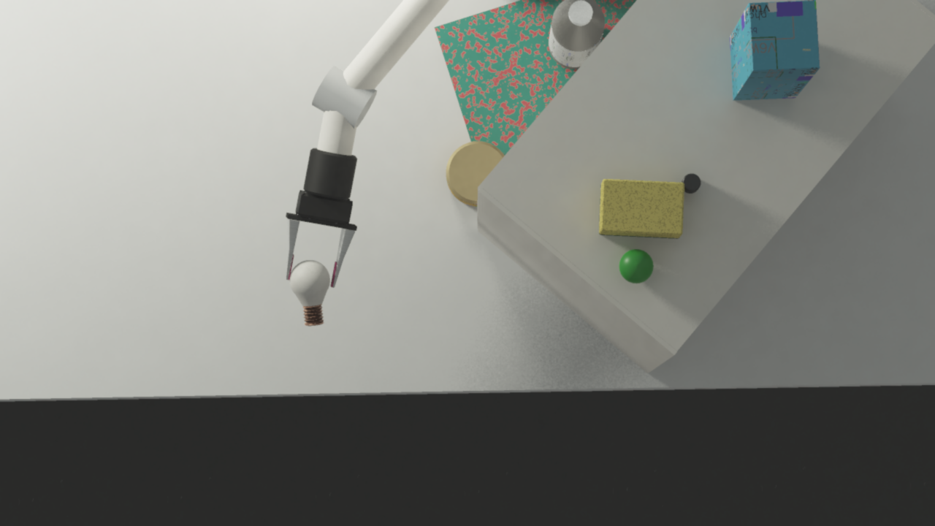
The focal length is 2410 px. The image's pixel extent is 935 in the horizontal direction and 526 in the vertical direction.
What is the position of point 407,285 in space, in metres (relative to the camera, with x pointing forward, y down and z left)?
(3.227, 0.030, 0.081)

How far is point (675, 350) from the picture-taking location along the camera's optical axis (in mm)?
2784

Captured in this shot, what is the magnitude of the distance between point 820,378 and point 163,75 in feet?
3.19

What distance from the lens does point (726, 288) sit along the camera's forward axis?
2791 millimetres

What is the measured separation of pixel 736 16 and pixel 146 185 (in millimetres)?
878

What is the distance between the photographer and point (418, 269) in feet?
10.59

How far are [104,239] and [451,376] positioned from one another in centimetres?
50.3

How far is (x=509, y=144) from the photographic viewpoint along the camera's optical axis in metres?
3.24

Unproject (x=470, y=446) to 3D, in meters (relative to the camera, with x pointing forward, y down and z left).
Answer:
(4.037, 0.308, -0.004)

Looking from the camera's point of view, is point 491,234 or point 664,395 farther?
point 664,395

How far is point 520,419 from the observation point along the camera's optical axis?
4041 mm

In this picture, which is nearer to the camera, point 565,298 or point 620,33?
point 620,33

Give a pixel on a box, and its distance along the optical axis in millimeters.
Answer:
(774,50), 2614 millimeters

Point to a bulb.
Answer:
[310,288]

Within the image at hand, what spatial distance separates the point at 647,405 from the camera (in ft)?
13.26

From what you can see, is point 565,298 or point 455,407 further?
point 455,407

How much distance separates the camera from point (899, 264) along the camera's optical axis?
3.23m

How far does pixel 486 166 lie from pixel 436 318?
0.21 metres

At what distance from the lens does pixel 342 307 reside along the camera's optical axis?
322.4 centimetres
